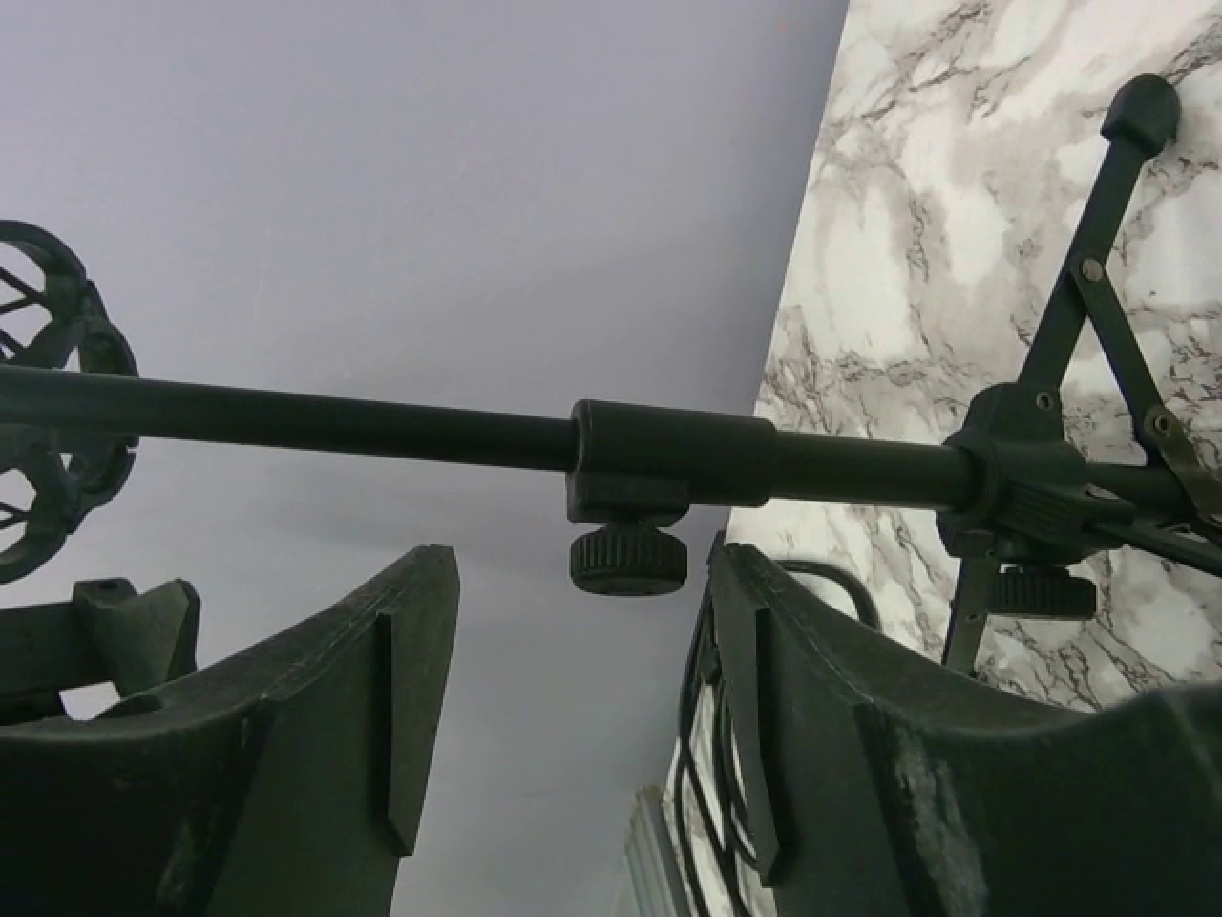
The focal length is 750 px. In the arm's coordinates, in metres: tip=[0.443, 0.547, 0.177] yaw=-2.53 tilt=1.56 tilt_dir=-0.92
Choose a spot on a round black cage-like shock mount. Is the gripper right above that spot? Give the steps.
Round black cage-like shock mount: at (73, 469)
Spot straight below the gripper: (984, 608)
Error right in the image ≈ -0.056 m
Error up in the image ≈ 0.043 m
Image right, in the arm's axes = (cos(yaw), sin(yaw)) = (cos(-2.53), sin(-2.53)) = (-0.819, -0.574)
Image up, in the arm's axes = (-sin(yaw), cos(yaw)) = (0.574, -0.819)
Move = error right * image right + error up * image up = -0.056 * (-0.819, -0.574) + 0.043 * (0.574, -0.819) = (0.071, -0.003) m
New position = tip + move = (0.443, 0.547) + (0.071, -0.003) = (0.514, 0.544) m
Length of the move = sqrt(0.071^2 + (-0.003)^2) = 0.071 m
Lined up (within 0.02 m)? 0.071 >= 0.02, so no
